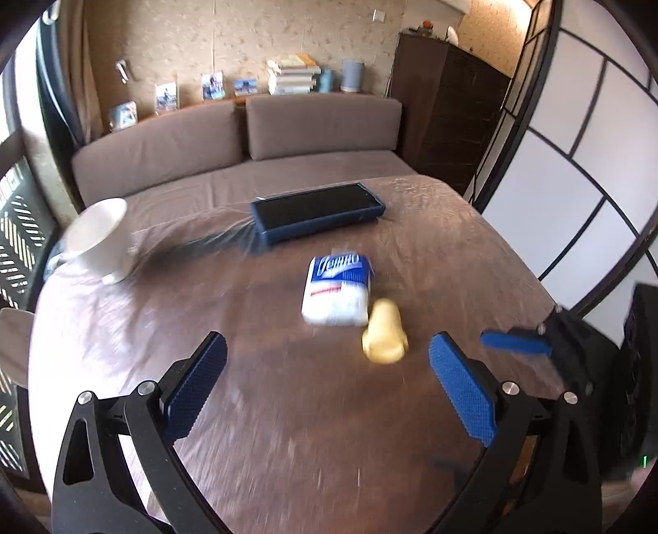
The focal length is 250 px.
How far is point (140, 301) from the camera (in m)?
0.198
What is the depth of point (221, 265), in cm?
23.7
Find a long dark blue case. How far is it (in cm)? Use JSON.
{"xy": [277, 234], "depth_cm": 25.7}
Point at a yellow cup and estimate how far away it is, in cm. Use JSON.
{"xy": [385, 338], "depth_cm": 18.1}
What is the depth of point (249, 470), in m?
0.128
